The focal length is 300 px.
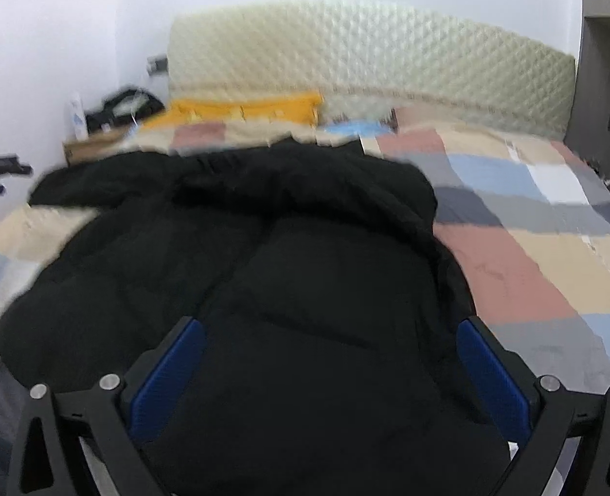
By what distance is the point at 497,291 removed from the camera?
352 mm

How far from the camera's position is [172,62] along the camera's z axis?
3.375 feet

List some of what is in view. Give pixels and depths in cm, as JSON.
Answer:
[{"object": "large black puffer jacket", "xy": [284, 277], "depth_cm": 30.7}, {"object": "patchwork bedspread", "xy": [552, 262], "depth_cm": 39.8}, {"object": "quilted headboard", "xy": [382, 53], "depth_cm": 89.3}, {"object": "yellow pillow", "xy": [245, 106], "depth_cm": 95.6}]

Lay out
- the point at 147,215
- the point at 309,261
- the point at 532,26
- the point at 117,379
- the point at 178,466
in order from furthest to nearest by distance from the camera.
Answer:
the point at 532,26 → the point at 147,215 → the point at 309,261 → the point at 178,466 → the point at 117,379

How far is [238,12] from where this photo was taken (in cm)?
88.8

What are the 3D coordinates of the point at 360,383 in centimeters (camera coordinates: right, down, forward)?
(4.1, 10.6, 21.3)

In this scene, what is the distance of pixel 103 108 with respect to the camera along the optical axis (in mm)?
1143

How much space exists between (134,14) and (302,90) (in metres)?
1.06

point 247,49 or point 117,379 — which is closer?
point 117,379

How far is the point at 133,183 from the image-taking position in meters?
0.53

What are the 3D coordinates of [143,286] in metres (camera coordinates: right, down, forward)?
(-0.168, 0.042, 0.278)

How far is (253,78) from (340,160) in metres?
0.86

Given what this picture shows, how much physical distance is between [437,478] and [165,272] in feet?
1.02

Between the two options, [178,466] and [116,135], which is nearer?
[178,466]

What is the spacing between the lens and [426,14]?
77.0 cm

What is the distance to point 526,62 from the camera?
0.75 m

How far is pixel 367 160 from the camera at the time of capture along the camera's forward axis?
0.42 metres

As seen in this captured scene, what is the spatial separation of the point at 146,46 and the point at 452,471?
174.9 centimetres
